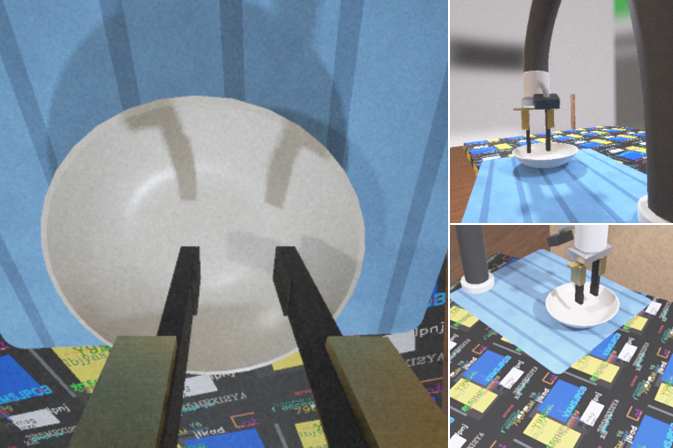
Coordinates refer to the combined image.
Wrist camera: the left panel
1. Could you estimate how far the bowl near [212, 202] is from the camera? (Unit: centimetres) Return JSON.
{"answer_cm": 16.0}
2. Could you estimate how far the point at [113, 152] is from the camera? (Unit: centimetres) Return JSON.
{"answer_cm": 12.6}
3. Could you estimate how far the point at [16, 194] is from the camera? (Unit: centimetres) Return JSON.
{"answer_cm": 16.0}
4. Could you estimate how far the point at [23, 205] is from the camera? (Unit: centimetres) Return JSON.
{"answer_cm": 16.3}
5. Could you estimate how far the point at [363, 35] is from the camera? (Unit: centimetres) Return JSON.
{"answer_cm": 12.8}
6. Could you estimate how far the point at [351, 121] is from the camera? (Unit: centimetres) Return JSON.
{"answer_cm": 14.5}
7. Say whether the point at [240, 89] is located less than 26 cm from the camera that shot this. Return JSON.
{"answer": true}
